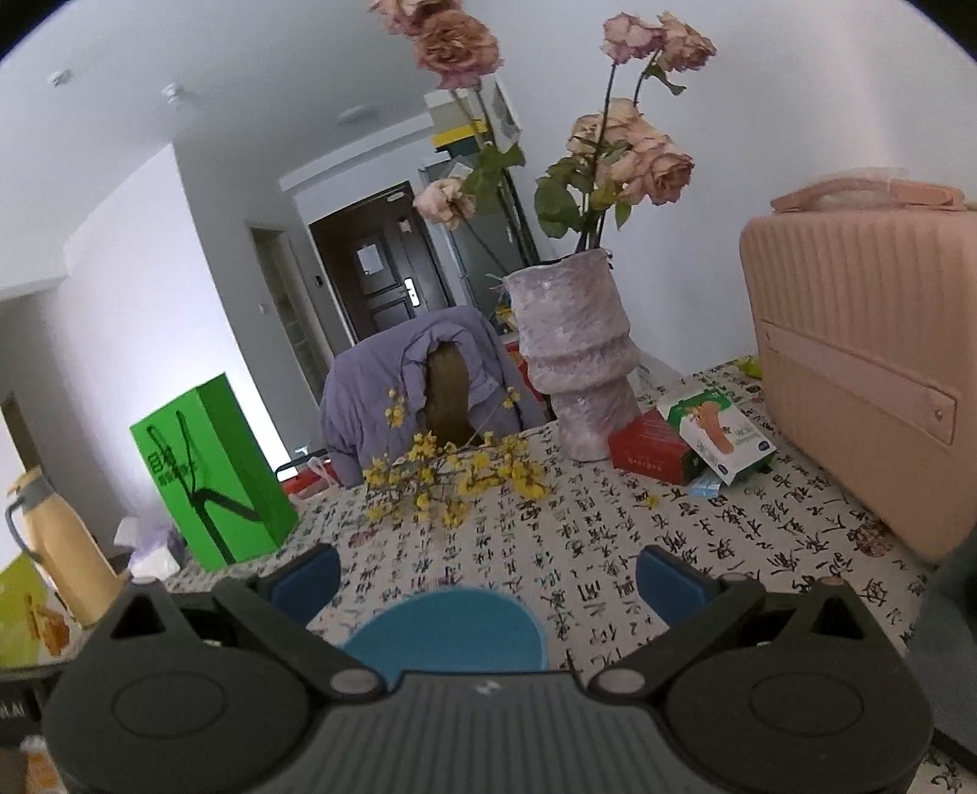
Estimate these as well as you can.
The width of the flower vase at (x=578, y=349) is 13.4 cm.
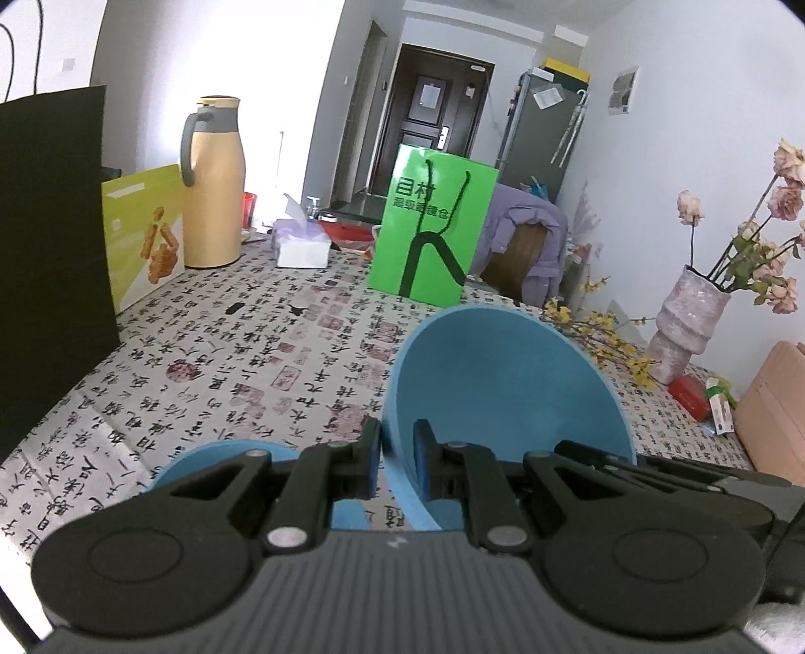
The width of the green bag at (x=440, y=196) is 17.9 cm.
